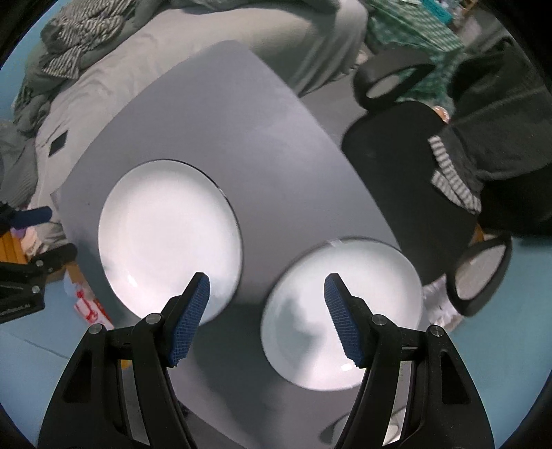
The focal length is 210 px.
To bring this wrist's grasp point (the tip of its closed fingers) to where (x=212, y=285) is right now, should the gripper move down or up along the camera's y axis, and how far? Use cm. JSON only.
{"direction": "down", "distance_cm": 2.4}

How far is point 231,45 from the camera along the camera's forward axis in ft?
0.673

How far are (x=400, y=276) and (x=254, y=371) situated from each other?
0.200m

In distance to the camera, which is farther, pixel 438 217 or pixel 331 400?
pixel 438 217

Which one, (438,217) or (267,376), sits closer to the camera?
(267,376)

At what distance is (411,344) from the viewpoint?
0.060m

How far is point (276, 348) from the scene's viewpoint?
0.187 meters

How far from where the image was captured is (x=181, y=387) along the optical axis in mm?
220

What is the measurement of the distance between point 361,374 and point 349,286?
0.370 feet

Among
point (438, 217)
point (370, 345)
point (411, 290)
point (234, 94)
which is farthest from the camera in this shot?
point (438, 217)

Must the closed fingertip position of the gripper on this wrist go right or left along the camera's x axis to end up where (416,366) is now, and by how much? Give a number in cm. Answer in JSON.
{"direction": "right", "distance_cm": 5.9}

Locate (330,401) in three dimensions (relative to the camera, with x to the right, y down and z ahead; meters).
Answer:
(0.089, 0.251, 0.214)

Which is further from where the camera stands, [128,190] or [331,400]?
[331,400]

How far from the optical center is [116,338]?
61mm

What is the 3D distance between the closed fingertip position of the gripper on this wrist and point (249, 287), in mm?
91

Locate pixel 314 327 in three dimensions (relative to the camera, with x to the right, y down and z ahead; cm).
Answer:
(5.0, 11.0, 20.5)

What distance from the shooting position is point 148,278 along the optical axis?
0.210 meters

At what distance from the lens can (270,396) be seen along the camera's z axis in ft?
0.711

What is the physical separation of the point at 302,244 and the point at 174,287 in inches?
5.73

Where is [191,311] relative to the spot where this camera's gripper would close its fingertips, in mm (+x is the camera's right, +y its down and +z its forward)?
(-35, 2, -44)

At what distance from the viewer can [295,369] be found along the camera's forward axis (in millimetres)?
191

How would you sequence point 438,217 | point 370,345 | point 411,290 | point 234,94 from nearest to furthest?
point 370,345
point 411,290
point 234,94
point 438,217

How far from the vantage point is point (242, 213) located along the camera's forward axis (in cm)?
21.3

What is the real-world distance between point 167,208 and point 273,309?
0.476 ft

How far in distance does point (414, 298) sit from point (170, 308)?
0.718 feet

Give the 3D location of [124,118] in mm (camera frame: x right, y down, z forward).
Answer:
(-192, -142, 212)

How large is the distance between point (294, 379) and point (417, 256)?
42.7 cm
